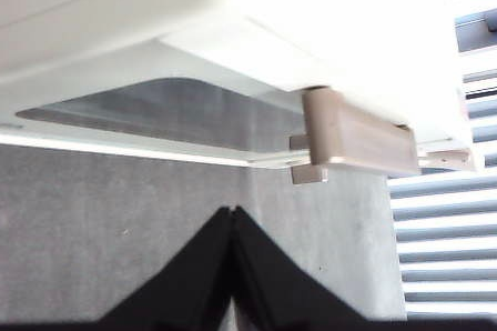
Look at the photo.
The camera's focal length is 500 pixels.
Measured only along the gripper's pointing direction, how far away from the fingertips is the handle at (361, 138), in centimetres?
About 7.2 centimetres.

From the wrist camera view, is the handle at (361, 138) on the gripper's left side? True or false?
False.

